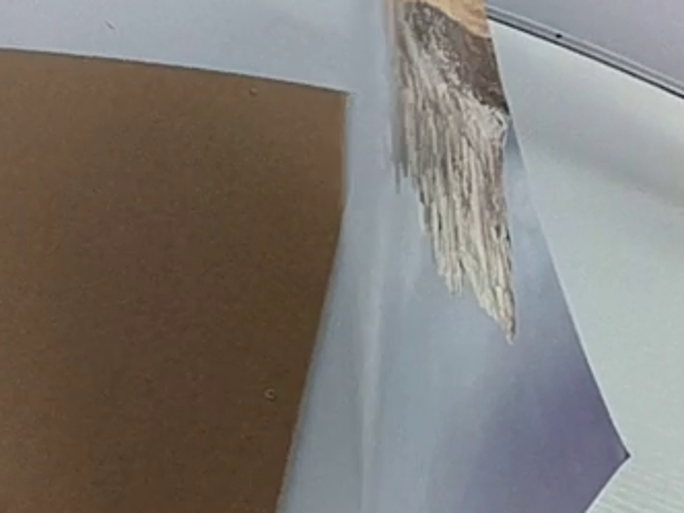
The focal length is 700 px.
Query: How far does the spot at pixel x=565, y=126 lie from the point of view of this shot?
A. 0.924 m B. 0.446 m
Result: B
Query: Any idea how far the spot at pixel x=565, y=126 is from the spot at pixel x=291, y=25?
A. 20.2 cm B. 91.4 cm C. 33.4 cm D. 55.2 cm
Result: A
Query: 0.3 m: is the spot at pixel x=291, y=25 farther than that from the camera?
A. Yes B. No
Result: A
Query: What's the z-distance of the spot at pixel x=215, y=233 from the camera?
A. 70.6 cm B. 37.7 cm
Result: B
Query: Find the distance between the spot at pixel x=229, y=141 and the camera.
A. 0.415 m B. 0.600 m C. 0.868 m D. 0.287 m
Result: A
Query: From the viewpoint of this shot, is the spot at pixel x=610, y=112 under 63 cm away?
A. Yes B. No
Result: A
